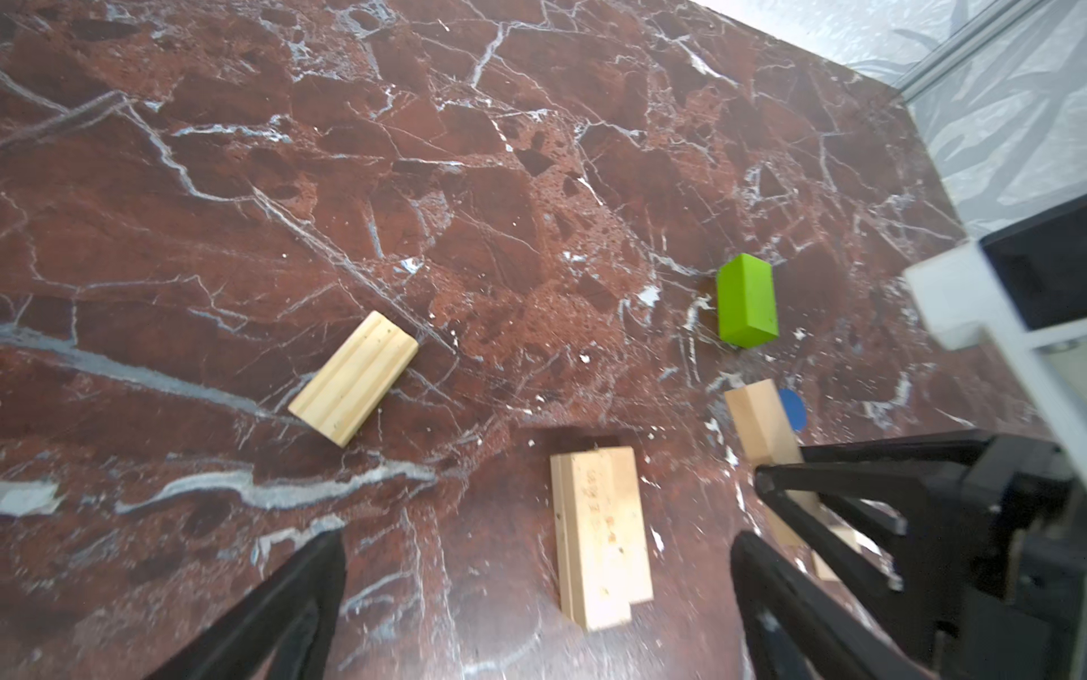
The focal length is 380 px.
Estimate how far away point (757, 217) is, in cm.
37.3
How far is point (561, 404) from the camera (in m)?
0.24
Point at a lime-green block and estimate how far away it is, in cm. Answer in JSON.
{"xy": [745, 305], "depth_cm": 28.8}
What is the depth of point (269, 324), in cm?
19.8
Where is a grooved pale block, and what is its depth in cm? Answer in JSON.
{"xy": [352, 381], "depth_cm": 19.0}
